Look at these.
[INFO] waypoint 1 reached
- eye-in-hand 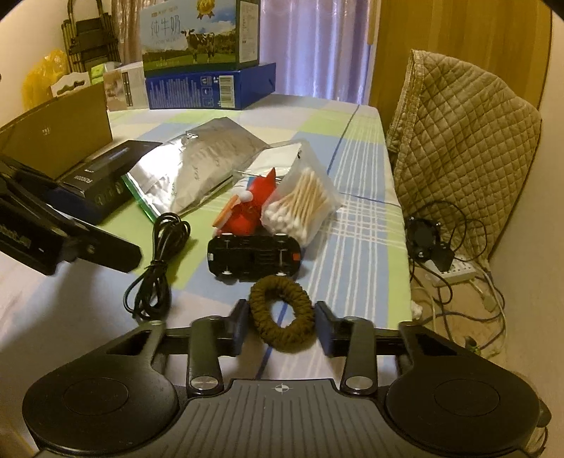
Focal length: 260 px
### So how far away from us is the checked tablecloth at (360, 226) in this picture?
9.7 inches

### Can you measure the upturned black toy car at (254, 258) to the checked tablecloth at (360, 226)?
4.5 inches

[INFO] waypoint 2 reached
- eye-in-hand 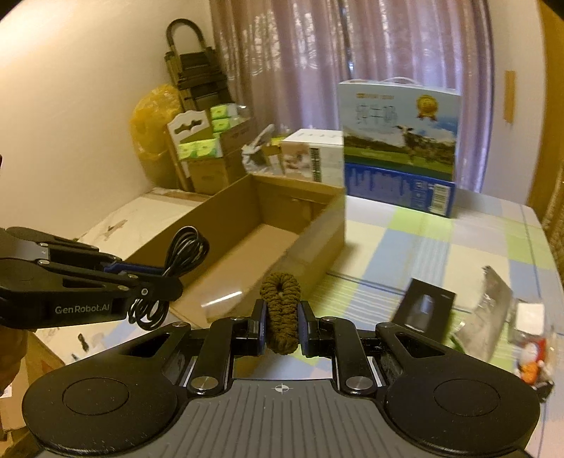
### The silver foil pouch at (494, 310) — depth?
11.0 inches

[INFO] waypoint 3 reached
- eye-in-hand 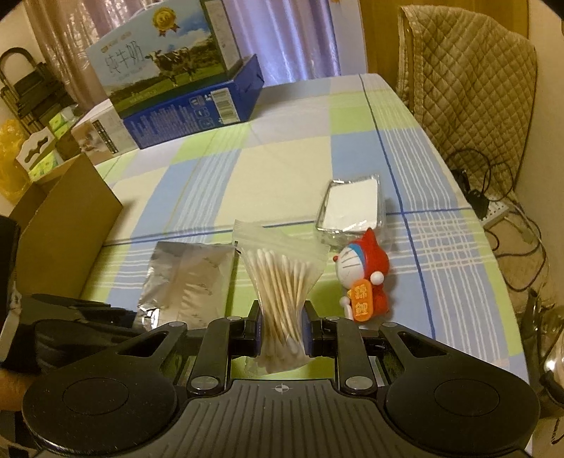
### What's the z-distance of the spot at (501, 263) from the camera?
19.2 inches

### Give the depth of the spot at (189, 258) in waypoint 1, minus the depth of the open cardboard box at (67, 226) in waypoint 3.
-2.9 inches

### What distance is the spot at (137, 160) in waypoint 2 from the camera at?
59.3 inches

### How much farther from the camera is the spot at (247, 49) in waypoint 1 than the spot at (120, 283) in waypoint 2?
13.3 inches

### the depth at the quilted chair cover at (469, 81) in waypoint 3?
16.3 inches

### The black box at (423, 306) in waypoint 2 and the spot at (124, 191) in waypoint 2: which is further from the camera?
the spot at (124, 191) in waypoint 2

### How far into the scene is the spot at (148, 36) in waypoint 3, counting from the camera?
12.3 inches

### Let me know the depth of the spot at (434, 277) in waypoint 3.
8.4 inches

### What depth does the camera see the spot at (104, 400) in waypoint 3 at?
1.7 inches

